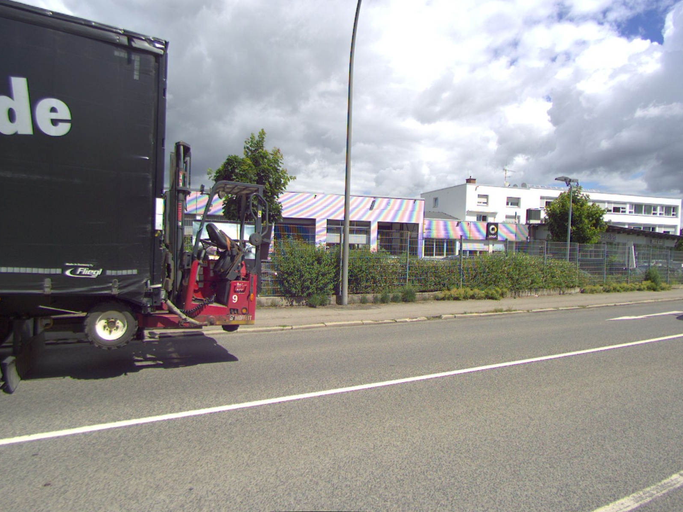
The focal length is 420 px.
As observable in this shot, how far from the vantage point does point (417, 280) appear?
46.0 ft

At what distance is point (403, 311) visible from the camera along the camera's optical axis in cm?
1111

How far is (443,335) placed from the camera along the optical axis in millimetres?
8228

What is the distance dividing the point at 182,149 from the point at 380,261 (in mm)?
8138

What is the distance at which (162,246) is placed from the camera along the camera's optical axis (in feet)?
19.0

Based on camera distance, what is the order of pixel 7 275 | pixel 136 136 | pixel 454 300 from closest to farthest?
pixel 7 275 < pixel 136 136 < pixel 454 300

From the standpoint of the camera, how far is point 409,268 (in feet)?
45.4

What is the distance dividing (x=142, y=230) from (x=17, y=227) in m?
1.20

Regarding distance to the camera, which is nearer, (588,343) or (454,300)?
(588,343)

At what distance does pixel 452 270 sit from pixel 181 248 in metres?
11.3

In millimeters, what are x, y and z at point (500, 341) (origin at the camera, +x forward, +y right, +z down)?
(7915, 2920, 1522)

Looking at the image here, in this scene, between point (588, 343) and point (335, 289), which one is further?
point (335, 289)

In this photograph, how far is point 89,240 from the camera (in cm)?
453

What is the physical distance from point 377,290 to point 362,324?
3.69 meters

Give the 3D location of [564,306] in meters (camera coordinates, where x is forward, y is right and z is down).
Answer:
(14.12, 7.25, 1.58)

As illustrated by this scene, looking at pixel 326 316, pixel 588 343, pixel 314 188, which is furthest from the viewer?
pixel 314 188

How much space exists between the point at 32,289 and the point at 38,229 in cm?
61

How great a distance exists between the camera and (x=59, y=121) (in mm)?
4383

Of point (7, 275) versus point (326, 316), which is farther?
point (326, 316)

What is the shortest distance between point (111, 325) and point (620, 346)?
814 cm

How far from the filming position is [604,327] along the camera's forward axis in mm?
9754

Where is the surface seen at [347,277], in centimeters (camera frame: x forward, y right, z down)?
(1257, 17, 62)

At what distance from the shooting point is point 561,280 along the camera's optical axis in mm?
18689
